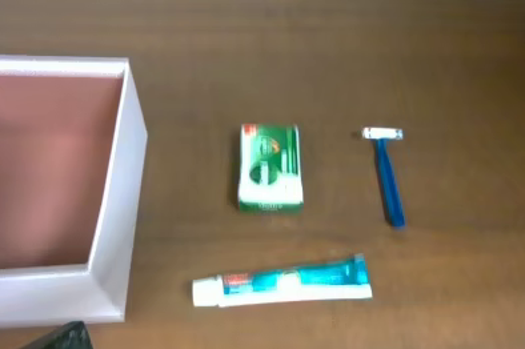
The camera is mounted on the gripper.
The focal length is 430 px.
Find the distance between the toothpaste tube located at [335, 280] and the camera. Answer in cm. A rough figure will do. 36
how far apart the toothpaste tube located at [335, 280] and the green packet located at [269, 175]
Answer in cm. A rough figure will do. 11
is the green packet located at [269, 175] thinner than 7cm across yes
For this image, determine the depth of the green packet located at [269, 175]. Answer in cm. A rough figure will do. 39
